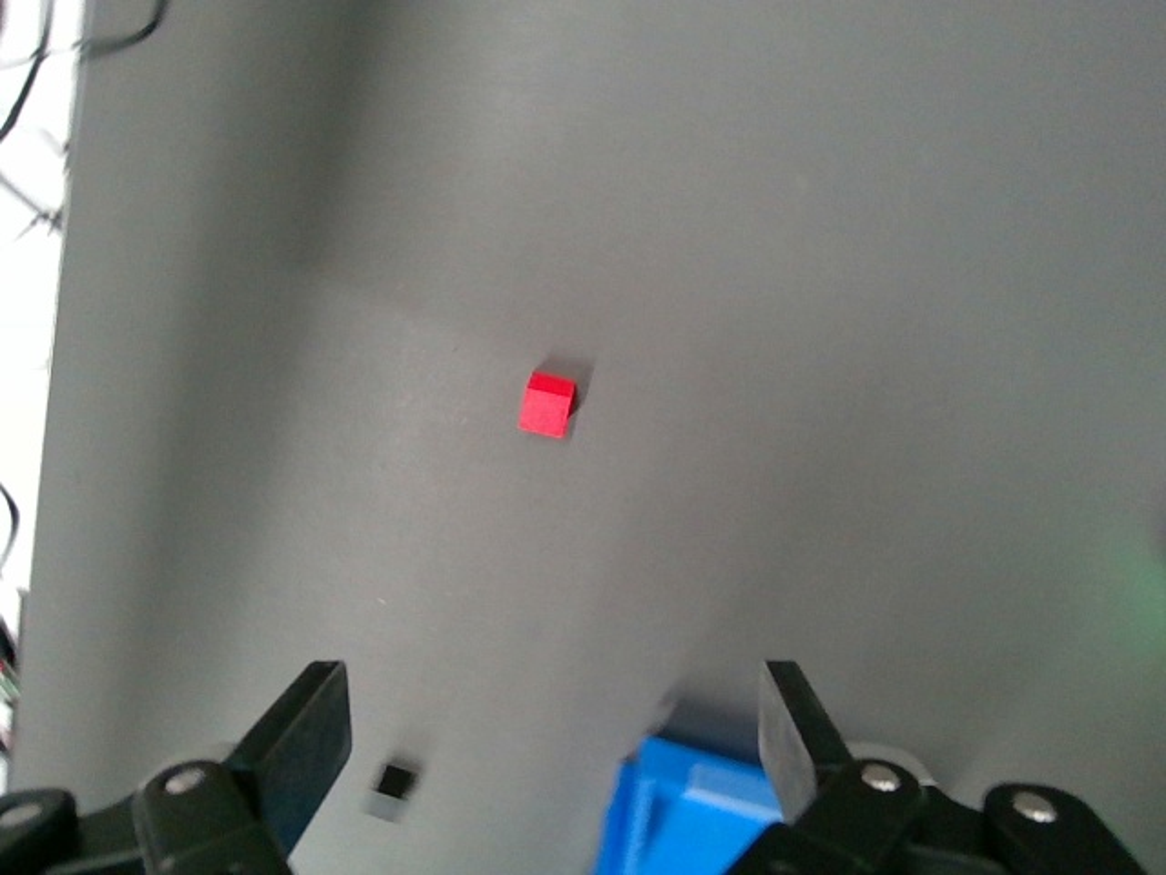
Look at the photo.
<question>Imagine wiping the image blank with a sideways stroke beginning at the right border. Does the black cube @ (388,786) vanish ahead of the centre point?</question>
<answer>no</answer>
<question>From the point of view of a person staring straight into this camera, is the black cube @ (388,786) toward their left or right?</question>
<answer>right</answer>
